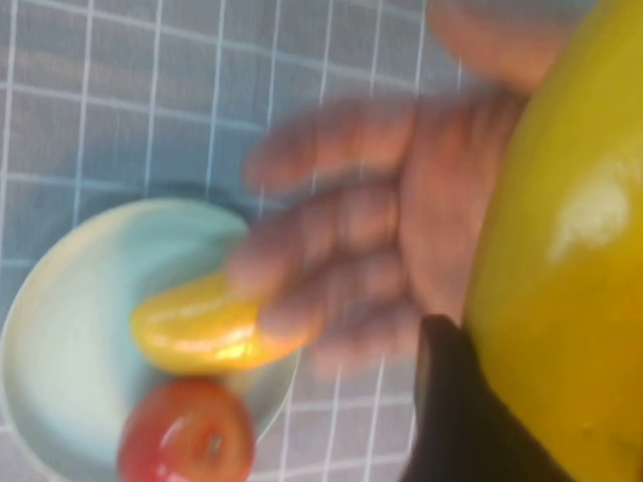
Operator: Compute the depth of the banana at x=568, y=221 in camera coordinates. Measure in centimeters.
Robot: I'd say 9 centimetres.
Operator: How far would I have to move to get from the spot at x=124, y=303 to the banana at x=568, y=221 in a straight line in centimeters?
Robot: About 33 centimetres, straight-line.
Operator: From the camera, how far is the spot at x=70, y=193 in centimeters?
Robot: About 36 centimetres.
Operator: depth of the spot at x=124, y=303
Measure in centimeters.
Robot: Estimated at 38 centimetres.
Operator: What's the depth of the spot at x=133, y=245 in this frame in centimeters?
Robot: Roughly 37 centimetres.
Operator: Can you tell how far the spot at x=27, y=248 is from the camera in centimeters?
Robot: The spot at x=27, y=248 sits about 35 centimetres away.
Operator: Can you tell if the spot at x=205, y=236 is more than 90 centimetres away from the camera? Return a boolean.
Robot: false
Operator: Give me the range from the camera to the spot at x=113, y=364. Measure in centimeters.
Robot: It's about 38 centimetres away.
